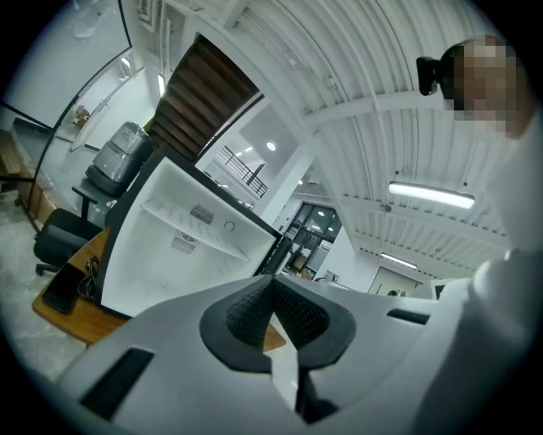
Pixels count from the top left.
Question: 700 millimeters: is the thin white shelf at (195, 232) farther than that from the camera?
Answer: no

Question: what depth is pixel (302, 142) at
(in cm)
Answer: 172.4 centimeters

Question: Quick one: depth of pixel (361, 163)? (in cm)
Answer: 167.5 centimeters

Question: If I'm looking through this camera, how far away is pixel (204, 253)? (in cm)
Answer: 46.5 centimeters

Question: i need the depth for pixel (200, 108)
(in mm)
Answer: 1545 millimeters

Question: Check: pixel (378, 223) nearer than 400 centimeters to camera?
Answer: yes

